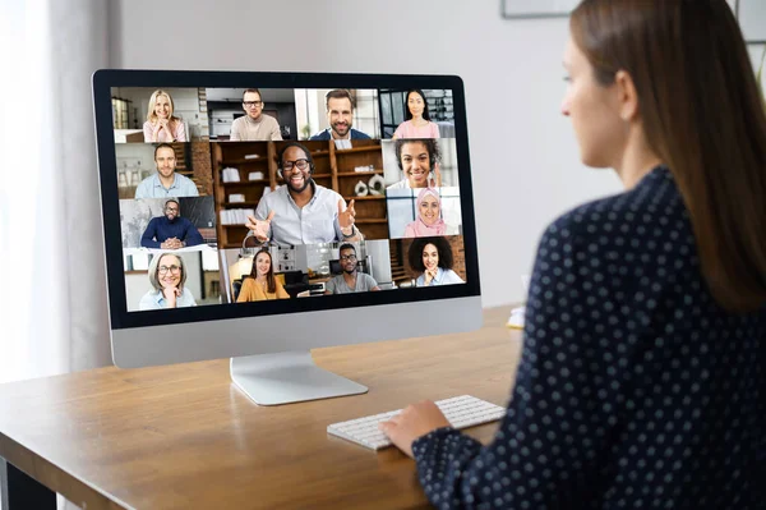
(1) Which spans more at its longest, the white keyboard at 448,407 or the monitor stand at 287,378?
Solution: The white keyboard.
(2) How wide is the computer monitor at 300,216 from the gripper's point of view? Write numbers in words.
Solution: Fifty-nine centimetres.
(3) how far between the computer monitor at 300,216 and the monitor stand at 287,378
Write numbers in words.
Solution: Twenty-eight centimetres.
